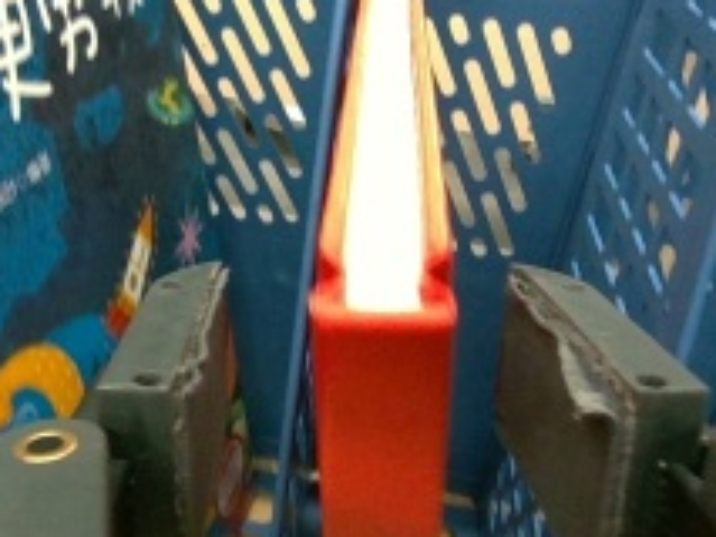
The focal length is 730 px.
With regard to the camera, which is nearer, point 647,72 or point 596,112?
point 647,72

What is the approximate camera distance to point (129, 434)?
0.227ft

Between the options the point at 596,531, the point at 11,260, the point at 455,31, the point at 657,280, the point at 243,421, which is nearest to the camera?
the point at 596,531

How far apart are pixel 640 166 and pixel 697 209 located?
44 mm

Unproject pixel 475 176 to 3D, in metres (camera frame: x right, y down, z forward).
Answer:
(0.041, -0.033, 0.263)

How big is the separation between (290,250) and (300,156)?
1.63 inches

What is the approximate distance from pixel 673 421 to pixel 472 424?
0.860ft

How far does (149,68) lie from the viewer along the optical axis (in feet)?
0.68

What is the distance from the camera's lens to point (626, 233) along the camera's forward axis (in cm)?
20.5

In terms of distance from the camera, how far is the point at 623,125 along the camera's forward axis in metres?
0.22

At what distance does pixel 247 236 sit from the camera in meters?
0.29

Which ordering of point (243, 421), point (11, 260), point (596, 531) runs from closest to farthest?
point (596, 531)
point (11, 260)
point (243, 421)

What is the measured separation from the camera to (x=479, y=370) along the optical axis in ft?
1.02

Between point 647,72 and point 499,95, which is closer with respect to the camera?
point 647,72

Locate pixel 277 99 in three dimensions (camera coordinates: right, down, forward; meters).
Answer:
(-0.029, -0.059, 0.255)

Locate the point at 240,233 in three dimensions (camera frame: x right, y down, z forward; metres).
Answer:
(-0.047, -0.014, 0.286)

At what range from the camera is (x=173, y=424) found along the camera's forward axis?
0.07 m

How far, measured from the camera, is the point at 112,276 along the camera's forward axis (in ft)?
0.63

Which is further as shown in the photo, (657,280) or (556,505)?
(657,280)

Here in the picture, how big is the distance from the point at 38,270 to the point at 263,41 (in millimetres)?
122

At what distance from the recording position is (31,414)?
0.16 meters

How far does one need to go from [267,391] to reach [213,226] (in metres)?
0.10

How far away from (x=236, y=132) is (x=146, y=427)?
0.21m
